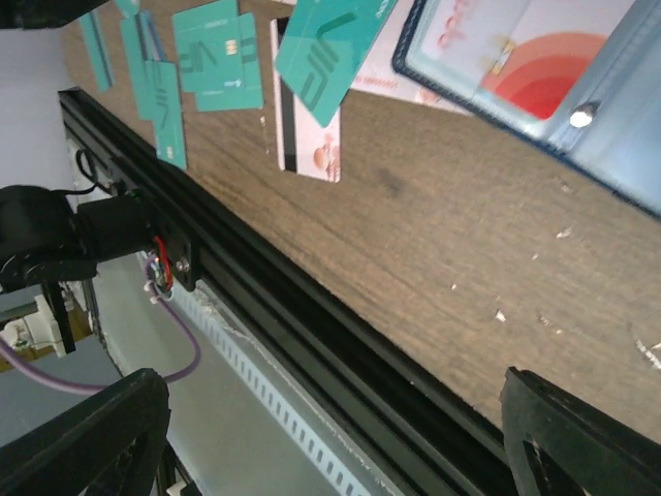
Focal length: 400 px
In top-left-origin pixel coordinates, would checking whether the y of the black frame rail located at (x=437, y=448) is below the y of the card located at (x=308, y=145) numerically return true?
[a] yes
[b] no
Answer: b
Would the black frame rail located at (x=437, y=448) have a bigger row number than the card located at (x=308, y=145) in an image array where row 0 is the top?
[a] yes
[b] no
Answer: a
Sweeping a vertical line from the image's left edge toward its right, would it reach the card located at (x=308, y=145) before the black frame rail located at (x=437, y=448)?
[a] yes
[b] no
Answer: a
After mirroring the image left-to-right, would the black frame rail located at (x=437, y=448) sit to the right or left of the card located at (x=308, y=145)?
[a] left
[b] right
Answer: a
